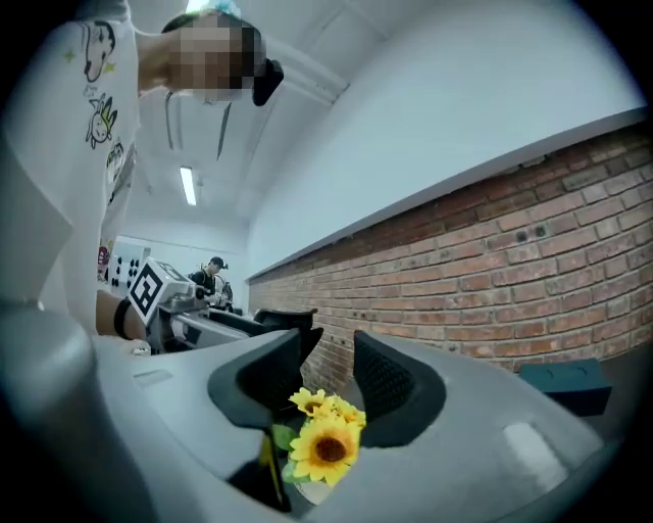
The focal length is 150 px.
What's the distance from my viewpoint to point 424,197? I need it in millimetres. Approximately 513 millimetres.
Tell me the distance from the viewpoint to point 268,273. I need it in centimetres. About 225.7 centimetres from the camera.
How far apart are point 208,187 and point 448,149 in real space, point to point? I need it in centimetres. I get 376.0 centimetres.
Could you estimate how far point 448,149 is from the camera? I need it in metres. It's about 0.387 metres away.
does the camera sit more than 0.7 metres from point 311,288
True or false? true
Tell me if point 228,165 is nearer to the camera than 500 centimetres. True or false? true
